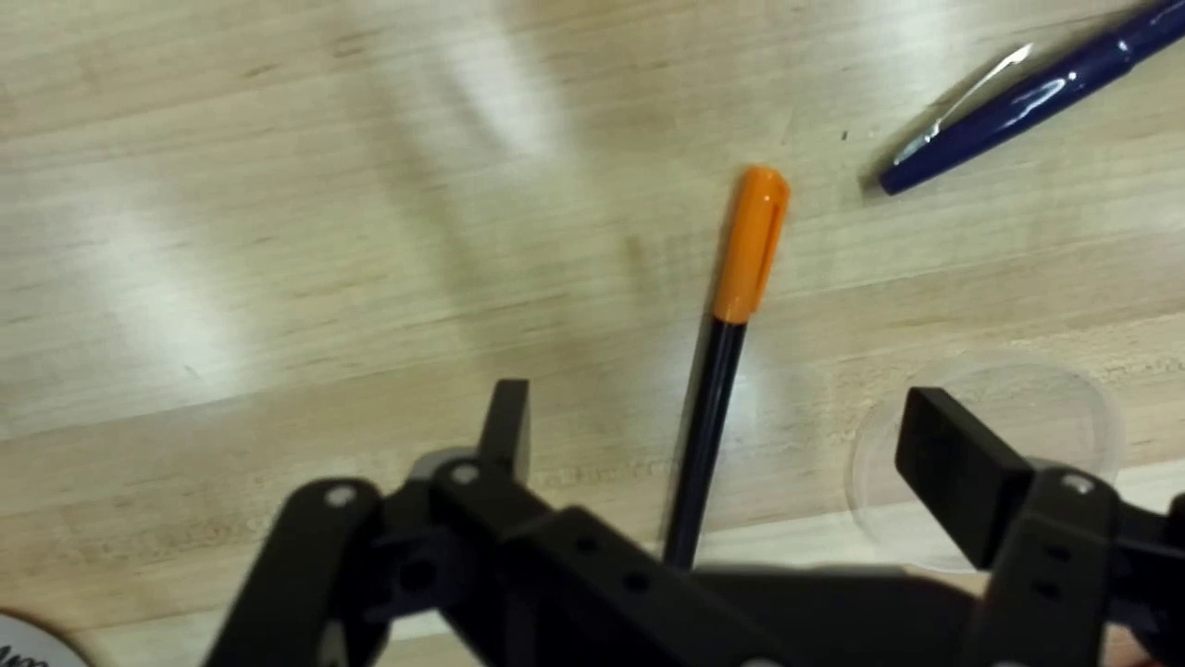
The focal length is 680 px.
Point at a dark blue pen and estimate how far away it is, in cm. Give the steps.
Pixel: (1008, 111)
Opposite edges: (1024, 79), (1046, 119)
Size in pixels = sqrt((1046 - 1024)^2 + (119 - 79)^2) = 46 px
Physical size ≈ 1.1 cm
Distance from the camera = focal length * physical size / size in pixels = 680 * 1.1 / 46 = 16.3 cm
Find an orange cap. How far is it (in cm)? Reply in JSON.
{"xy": [754, 246], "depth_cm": 17.8}
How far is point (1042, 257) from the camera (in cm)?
18.9
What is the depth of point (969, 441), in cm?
13.2
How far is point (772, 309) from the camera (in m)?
0.194
